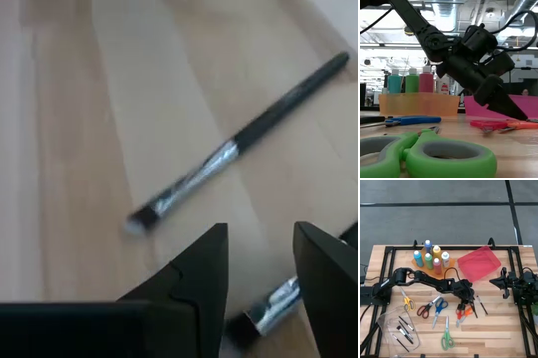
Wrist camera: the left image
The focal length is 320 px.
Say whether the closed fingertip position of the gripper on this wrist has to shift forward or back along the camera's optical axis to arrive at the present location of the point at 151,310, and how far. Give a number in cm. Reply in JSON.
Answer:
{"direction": "back", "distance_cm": 7.0}

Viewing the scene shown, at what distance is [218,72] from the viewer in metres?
0.164

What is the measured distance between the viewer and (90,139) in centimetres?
15.2

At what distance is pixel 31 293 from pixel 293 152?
110 mm

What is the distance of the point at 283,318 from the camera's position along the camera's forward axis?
0.096 metres

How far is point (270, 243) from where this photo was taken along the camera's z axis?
0.364 feet

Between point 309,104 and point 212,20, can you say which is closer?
point 309,104

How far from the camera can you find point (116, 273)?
0.116m

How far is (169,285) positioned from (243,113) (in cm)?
10.1

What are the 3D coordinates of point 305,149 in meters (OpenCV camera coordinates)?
(0.054, -0.013, 0.130)

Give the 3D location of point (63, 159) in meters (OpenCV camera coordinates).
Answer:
(-0.049, -0.008, 0.149)

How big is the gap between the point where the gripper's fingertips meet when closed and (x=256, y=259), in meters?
0.009

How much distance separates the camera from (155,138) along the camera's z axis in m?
0.147

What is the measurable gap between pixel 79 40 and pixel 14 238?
120mm

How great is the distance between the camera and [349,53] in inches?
6.22

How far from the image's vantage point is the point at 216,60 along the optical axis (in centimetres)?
16.9

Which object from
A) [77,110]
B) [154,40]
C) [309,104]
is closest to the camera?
[309,104]

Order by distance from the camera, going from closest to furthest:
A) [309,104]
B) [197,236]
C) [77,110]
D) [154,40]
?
[197,236] < [309,104] < [77,110] < [154,40]

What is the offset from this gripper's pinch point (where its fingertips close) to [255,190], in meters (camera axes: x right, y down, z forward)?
(0.001, -0.016, 0.018)

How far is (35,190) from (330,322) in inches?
4.75

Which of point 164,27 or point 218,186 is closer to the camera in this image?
point 218,186

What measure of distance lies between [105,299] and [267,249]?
0.186 ft

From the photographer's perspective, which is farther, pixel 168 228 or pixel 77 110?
pixel 77 110

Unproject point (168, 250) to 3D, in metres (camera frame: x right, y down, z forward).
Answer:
(-0.003, 0.026, 0.117)

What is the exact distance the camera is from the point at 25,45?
0.200 metres

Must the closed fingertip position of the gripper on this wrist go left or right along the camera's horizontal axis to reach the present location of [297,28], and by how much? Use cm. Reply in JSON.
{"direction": "right", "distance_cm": 3.8}

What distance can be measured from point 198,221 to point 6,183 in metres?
0.083
